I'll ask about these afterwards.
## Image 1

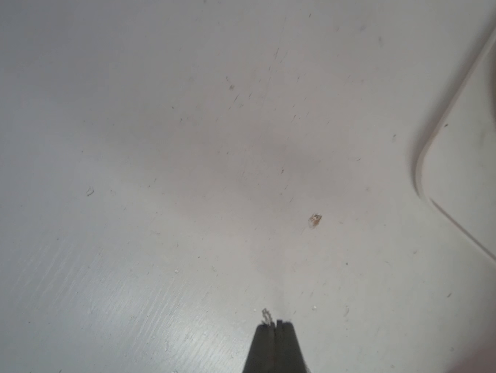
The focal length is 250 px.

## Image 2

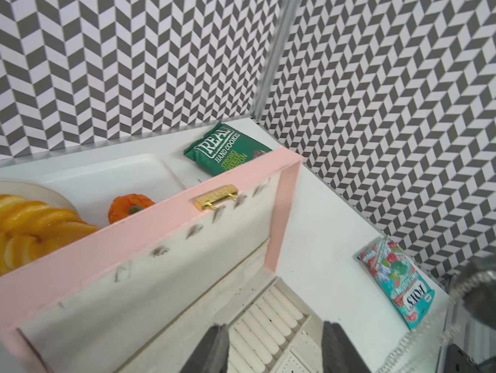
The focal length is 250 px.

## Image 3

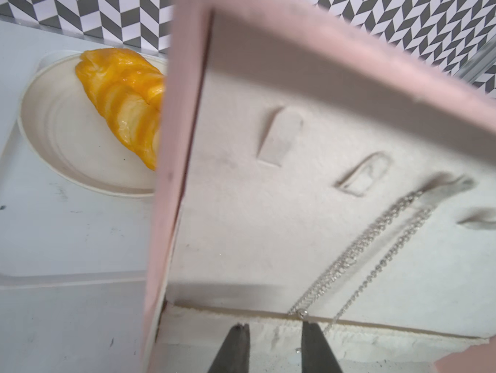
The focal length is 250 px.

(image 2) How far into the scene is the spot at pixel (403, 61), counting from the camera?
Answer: 0.526 meters
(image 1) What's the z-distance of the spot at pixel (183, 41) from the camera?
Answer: 0.181 meters
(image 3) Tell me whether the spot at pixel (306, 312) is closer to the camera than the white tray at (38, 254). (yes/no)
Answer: Yes
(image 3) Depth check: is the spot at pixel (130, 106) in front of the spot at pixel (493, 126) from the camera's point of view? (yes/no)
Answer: No
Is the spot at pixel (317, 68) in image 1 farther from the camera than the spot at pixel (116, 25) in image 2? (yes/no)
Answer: No
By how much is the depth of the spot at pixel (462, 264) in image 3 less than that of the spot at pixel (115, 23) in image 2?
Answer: 0.311 meters
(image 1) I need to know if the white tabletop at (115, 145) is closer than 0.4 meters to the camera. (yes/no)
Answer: Yes
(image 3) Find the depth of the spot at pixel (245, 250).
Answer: 0.093 meters
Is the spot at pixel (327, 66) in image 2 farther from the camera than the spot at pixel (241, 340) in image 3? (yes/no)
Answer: Yes
